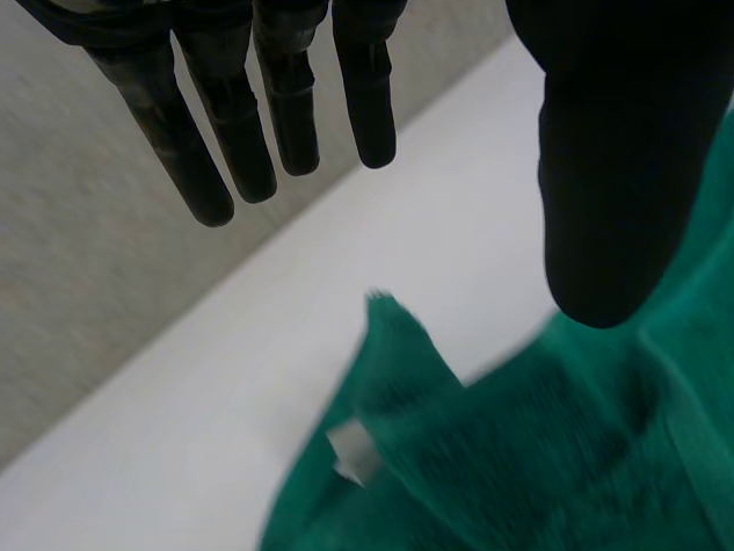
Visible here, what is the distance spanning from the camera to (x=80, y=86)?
522 millimetres

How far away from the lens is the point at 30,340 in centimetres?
53.5

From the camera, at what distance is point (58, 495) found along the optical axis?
1.410 feet

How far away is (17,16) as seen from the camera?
485 millimetres

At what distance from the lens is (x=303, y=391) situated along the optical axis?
0.401 metres

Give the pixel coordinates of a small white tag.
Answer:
(354, 451)

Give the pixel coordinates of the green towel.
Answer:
[551, 463]

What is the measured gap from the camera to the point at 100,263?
1.840 feet

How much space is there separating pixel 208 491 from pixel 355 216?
1.163 feet

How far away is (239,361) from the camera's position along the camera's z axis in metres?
0.482

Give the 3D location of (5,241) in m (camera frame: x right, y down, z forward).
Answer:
(-0.407, -0.038, 0.508)

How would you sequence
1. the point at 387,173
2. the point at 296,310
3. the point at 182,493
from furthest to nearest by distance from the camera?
the point at 387,173
the point at 296,310
the point at 182,493

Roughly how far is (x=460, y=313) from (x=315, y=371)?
14.0 centimetres

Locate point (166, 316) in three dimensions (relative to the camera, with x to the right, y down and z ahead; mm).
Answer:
(-270, 55, 609)

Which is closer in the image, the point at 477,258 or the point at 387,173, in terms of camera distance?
the point at 477,258

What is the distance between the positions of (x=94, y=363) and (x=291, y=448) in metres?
0.356

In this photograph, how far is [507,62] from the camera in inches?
30.51

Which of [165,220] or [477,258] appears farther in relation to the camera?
[165,220]

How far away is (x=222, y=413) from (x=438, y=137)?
0.475 metres
